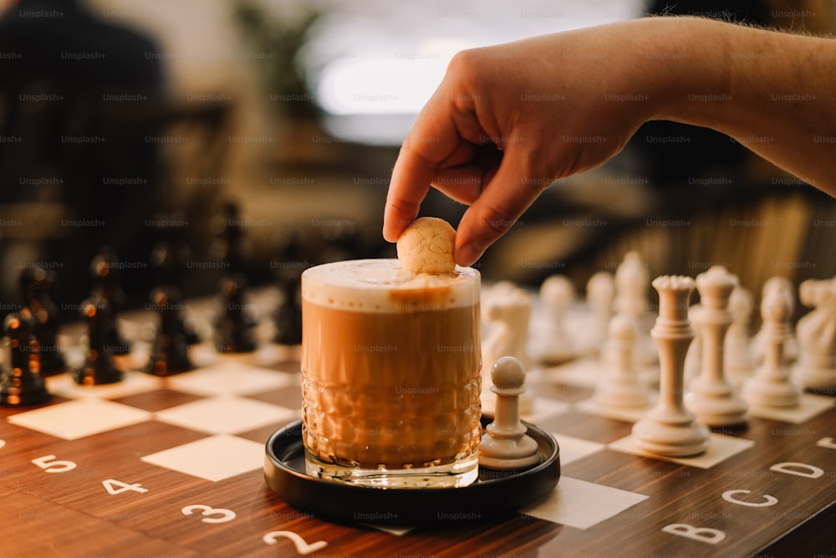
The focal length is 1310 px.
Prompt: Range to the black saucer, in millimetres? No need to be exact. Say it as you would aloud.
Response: five hundred eighty-five millimetres

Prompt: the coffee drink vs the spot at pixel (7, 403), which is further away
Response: the spot at pixel (7, 403)

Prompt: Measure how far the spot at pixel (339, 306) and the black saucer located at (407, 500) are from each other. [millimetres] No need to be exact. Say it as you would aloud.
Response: ninety-three millimetres

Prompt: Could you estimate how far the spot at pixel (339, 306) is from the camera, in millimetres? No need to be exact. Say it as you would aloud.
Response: six hundred millimetres

